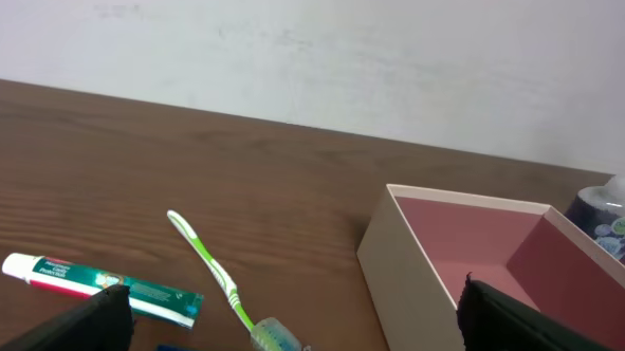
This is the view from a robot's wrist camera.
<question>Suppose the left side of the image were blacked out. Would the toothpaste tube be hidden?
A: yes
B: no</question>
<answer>A</answer>
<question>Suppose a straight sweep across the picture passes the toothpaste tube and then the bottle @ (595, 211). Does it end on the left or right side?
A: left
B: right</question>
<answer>B</answer>
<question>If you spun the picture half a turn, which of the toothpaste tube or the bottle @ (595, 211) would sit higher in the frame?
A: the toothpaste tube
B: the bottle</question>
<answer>A</answer>
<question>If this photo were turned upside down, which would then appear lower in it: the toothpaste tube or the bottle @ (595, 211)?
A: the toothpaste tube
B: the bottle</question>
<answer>B</answer>
